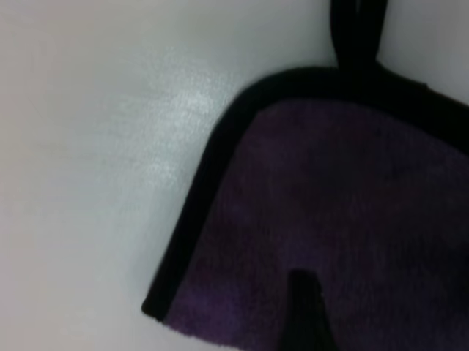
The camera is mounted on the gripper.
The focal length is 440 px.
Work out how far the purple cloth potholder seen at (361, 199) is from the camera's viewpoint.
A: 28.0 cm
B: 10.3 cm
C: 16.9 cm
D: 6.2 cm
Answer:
C
